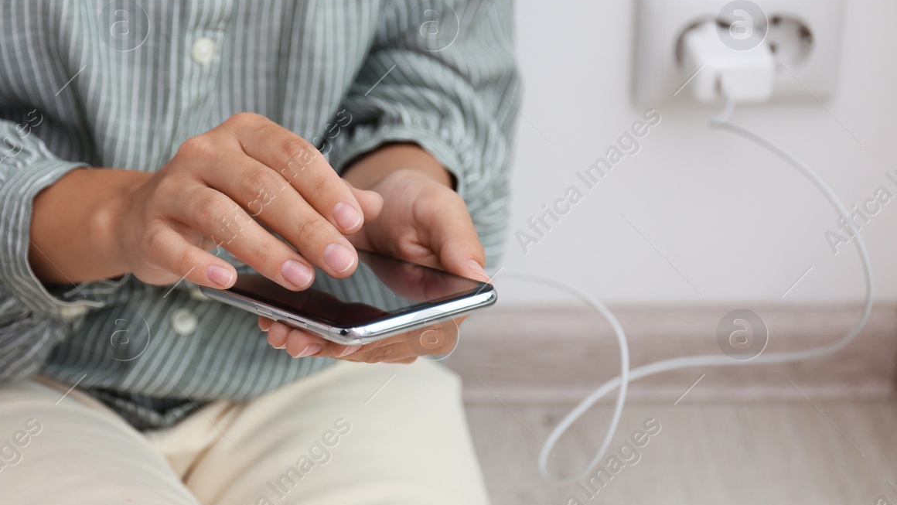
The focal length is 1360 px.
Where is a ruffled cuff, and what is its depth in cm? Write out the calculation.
Location: (18, 247)
Edges: (10, 178), (63, 319)
Size in the image = √((63 - 10)² + (319 - 178)²) = 151 px
Real size ≈ 7.0 cm
Depth = focal length × real size / size in the image = 1360 × 7.0 / 151 = 63.0 cm
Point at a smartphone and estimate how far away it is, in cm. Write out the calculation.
Location: (362, 299)
Edges: (206, 296), (495, 296)
Size in the image = 495 - 206 = 289 px
Real size ≈ 12.1 cm
Depth = focal length × real size / size in the image = 1360 × 12.1 / 289 = 56.9 cm
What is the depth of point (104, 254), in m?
0.606
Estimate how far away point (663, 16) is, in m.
0.853
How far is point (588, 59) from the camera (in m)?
0.881
